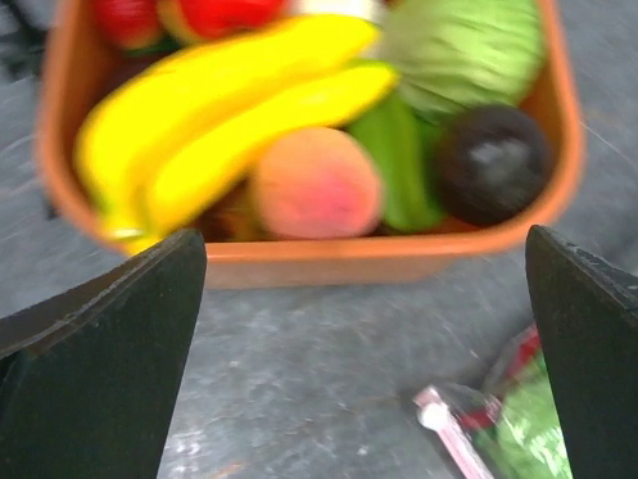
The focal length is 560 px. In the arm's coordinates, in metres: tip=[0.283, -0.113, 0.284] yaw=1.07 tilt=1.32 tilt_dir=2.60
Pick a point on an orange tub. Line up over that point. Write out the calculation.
Orange tub: pixel (91, 67)
Where the gripper would land: (310, 360)
Offset right in the picture: about -0.132 m
Offset up in the picture: about 0.135 m
Picture right, in the arm's axes = (cos(yaw), sin(yaw)) = (cos(1.07), sin(1.07)) = (0.480, 0.877)
Picture up, in the arm's axes = (-sin(yaw), cos(yaw)) = (-0.877, 0.480)
Move = offset right * picture right + offset up * picture up = -0.132 * (0.480, 0.877) + 0.135 * (-0.877, 0.480) = (-0.182, -0.051) m
Goal = tip + move = (0.283, -0.113) + (-0.182, -0.051) = (0.101, -0.164) m
Distance to move = sqrt((-0.182)^2 + (-0.051)^2) = 0.189 m
Already lined up (within 0.02 m)? 0.189 >= 0.02, so no
